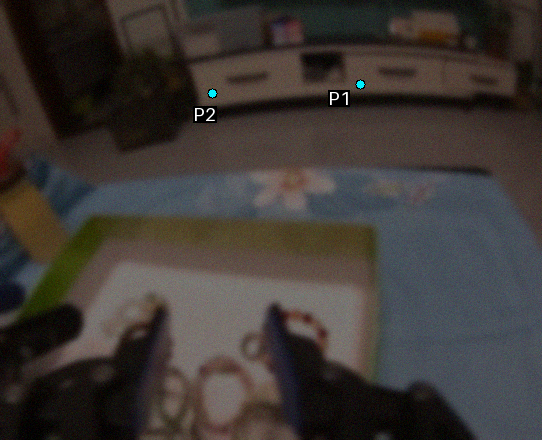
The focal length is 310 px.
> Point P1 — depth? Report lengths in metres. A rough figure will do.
around 1.6 meters
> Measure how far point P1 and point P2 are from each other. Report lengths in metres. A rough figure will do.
around 0.8 meters
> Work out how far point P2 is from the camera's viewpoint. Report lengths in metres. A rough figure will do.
around 1.6 meters
